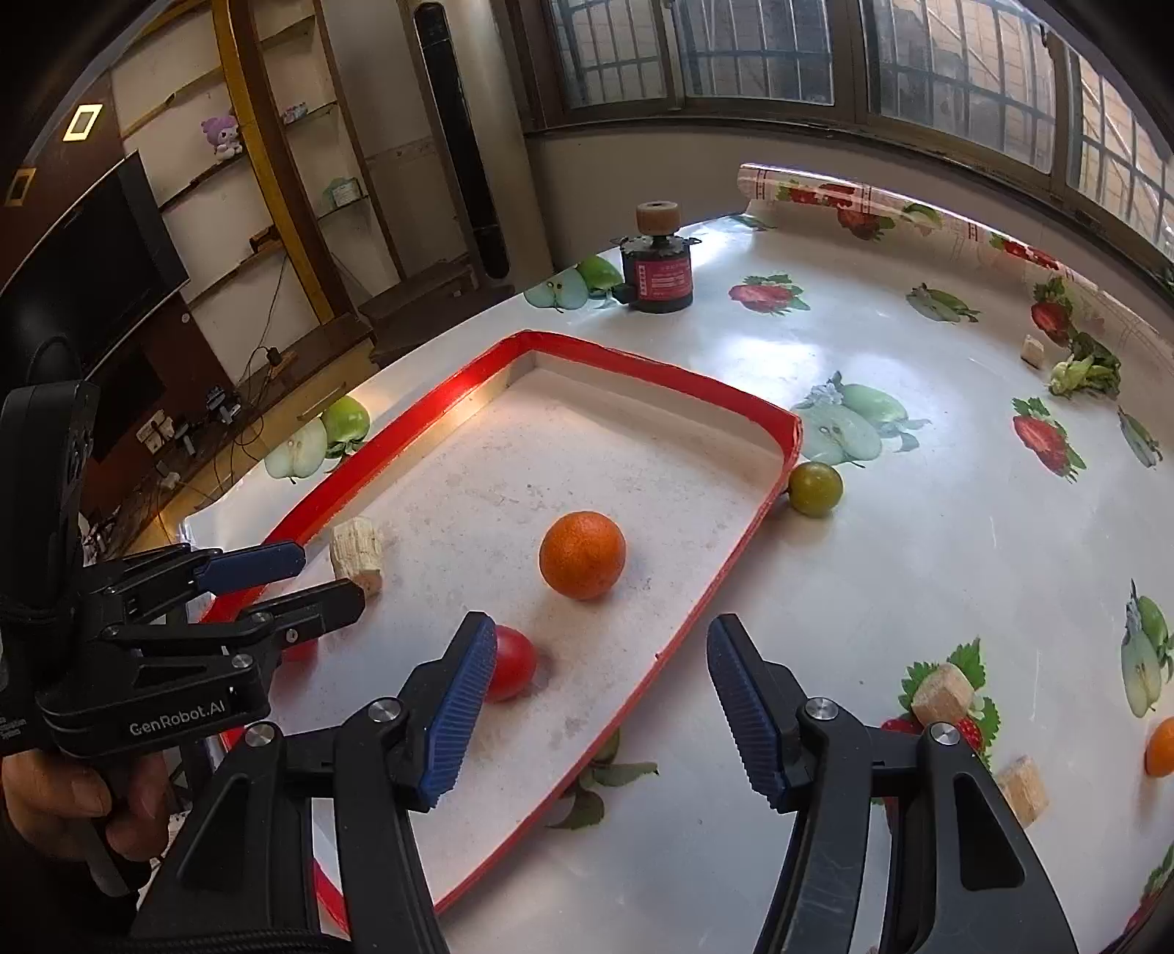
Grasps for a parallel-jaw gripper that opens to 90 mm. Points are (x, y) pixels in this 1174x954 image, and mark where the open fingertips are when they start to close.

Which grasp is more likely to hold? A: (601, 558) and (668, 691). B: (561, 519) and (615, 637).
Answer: B

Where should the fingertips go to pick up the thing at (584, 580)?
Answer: [[514, 629], [667, 531]]

